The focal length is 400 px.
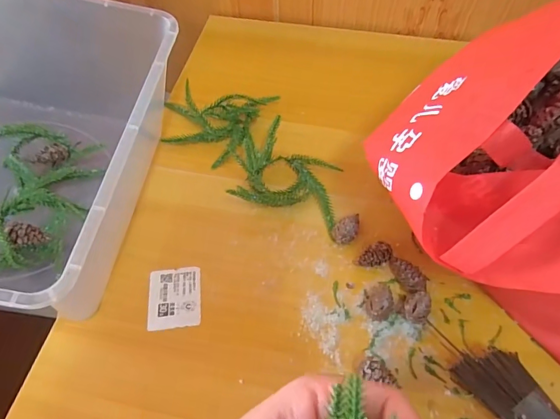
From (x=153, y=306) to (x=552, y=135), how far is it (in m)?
0.404

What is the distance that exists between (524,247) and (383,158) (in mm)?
116

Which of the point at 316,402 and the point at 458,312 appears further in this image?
the point at 458,312

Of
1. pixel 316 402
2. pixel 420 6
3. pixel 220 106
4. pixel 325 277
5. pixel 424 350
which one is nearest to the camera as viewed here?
pixel 316 402

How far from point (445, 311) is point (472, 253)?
123 millimetres

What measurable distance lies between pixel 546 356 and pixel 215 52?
0.530 m

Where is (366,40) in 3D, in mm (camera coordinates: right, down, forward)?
(126, -246, 579)

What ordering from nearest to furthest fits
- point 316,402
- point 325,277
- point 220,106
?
1. point 316,402
2. point 325,277
3. point 220,106

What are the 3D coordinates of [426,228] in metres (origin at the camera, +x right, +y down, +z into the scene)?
(0.113, 0.015, 0.306)

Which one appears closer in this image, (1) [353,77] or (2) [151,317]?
(2) [151,317]

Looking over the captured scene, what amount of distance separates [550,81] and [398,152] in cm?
20.0

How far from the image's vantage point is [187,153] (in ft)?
1.540

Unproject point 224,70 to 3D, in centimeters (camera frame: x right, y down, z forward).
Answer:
(-8.0, -20.1, 57.3)

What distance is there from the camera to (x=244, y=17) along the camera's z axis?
0.618 meters

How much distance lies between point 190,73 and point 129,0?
7.75 inches

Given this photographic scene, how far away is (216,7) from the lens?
2.026 ft

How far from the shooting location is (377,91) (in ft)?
1.825

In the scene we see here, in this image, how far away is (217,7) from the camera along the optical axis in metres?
0.618

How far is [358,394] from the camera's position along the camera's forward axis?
162mm

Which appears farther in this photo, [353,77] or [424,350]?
[353,77]

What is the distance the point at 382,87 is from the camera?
0.554 m

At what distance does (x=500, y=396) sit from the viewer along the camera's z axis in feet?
1.020

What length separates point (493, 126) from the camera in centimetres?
25.5
